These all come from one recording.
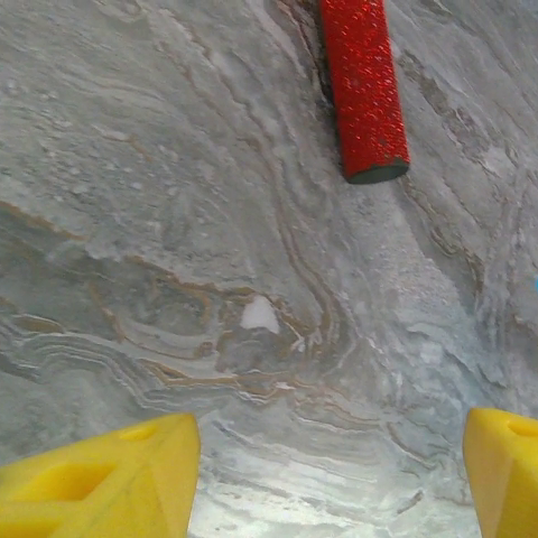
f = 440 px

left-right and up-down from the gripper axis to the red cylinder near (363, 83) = right 2cm, up 6cm
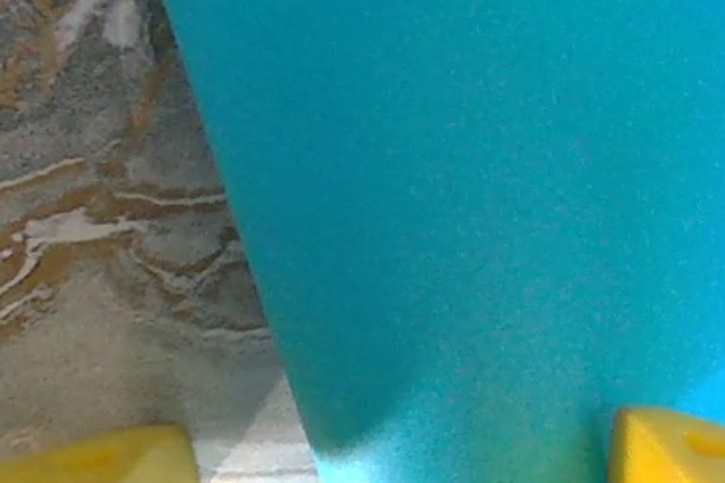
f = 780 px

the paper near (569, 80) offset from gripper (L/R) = right 2cm
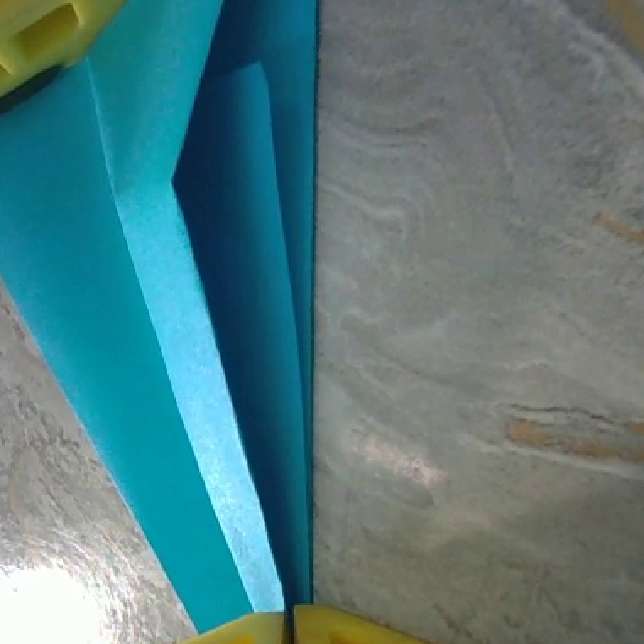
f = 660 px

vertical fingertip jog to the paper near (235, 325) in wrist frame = up 4cm
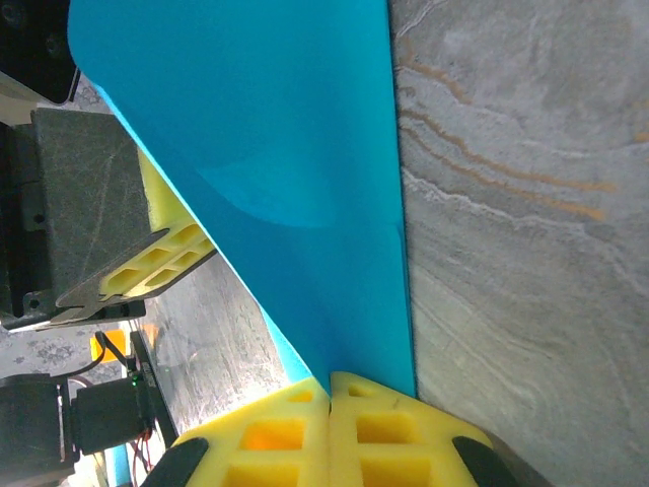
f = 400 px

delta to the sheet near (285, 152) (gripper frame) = left 1cm, up 5cm, forward 1cm
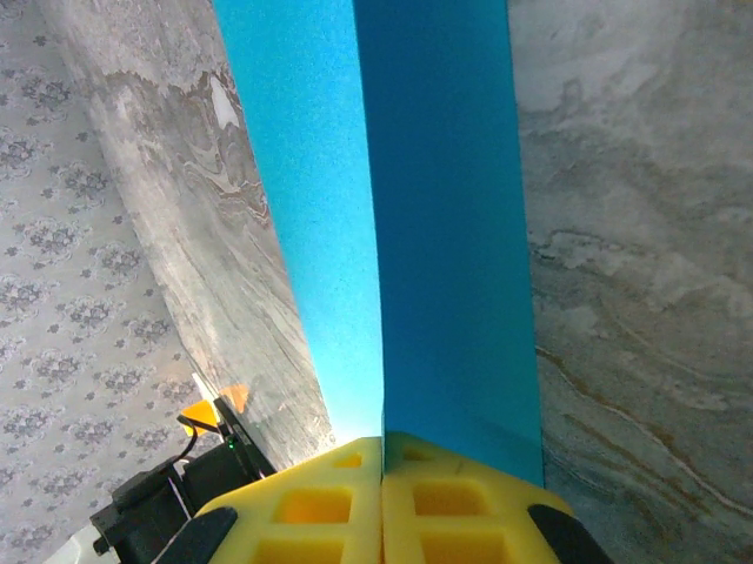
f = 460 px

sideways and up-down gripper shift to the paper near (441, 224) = right 1cm, up 5cm
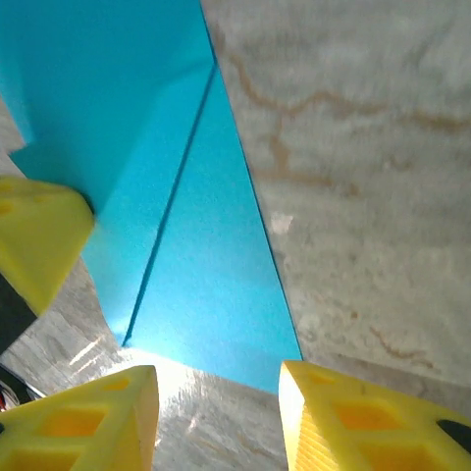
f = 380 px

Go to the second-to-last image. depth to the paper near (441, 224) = 7cm
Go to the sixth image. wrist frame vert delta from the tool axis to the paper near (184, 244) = up 2cm
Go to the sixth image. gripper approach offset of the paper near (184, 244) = 4cm
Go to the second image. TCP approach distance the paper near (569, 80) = 1cm
